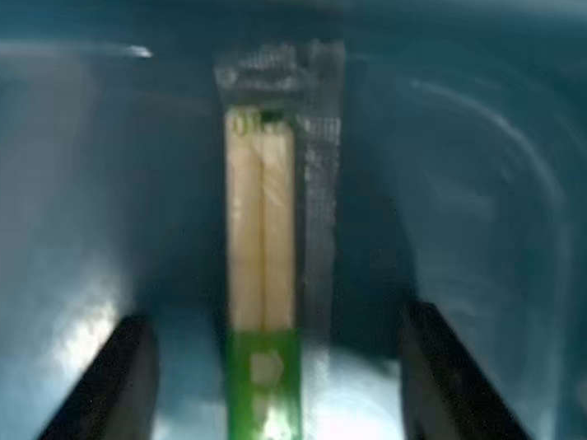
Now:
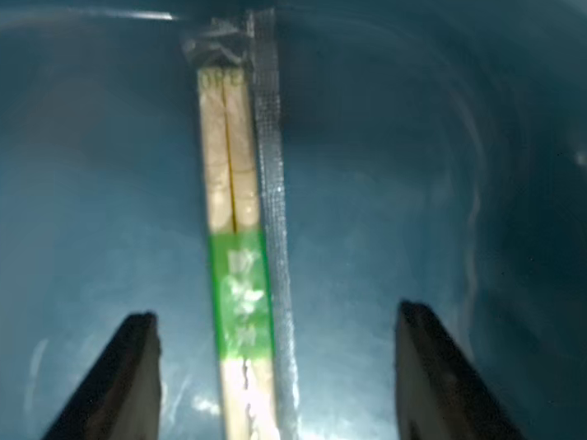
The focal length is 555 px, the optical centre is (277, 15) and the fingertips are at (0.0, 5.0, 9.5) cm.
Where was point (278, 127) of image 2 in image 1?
[333, 193]
